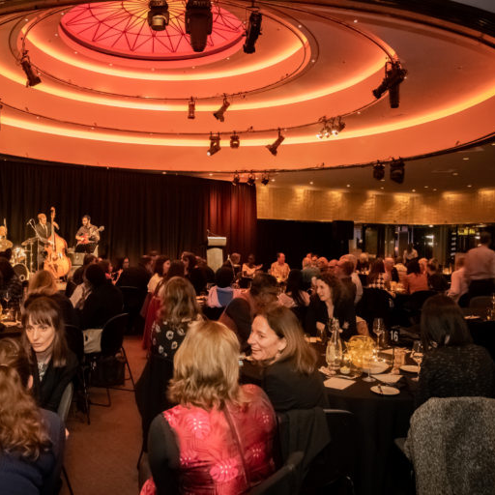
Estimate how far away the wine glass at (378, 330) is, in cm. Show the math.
Edges: (377, 317), (380, 347)
True span: about 24.8 cm
Apparent span = sqrt((380 - 377)^2 + (347 - 317)^2) = 30 px
Focal length: about 530 px
Distance from the camera = focal length * true span / apparent span = 530 * 24.8 / 30 = 438.1 cm
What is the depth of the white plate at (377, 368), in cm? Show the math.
Edges: (362, 369), (390, 366)
True span: about 20.6 cm
Apparent span = sqrt((390 - 362)^2 + (369 - 366)^2) = 28 px
Distance from the camera = focal length * true span / apparent span = 530 * 20.6 / 28 = 389.9 cm
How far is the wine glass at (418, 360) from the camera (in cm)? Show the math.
Edges: (422, 342), (417, 375)
True span: about 24.8 cm
Apparent span = sqrt((422 - 417)^2 + (375 - 342)^2) = 33 px
Distance from the camera = focal length * true span / apparent span = 530 * 24.8 / 33 = 398.3 cm
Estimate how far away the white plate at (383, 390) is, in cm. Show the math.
Edges: (370, 387), (400, 392)
True span: about 19.7 cm
Apparent span = sqrt((400 - 370)^2 + (392 - 387)^2) = 30 px
Distance from the camera = focal length * true span / apparent span = 530 * 19.7 / 30 = 348.0 cm
